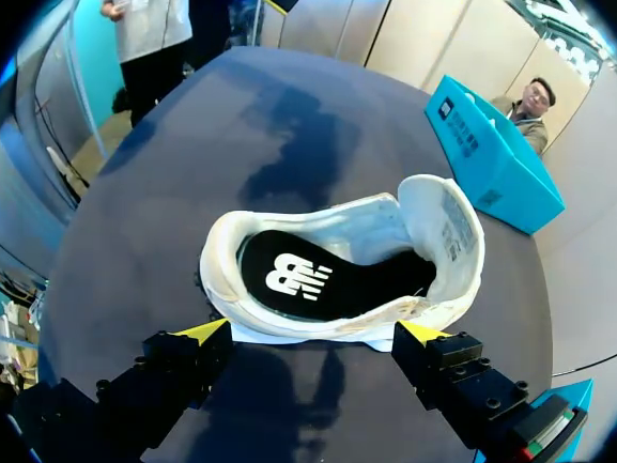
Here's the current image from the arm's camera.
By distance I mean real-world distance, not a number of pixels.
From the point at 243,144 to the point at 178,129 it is 132 mm.
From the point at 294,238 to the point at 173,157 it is 249 mm.
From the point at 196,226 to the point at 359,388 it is 246 mm.
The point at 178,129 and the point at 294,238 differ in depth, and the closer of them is the point at 294,238.
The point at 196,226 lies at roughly 233 mm from the camera.
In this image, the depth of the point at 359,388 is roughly 178 mm.
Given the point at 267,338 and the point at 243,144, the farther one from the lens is the point at 243,144.
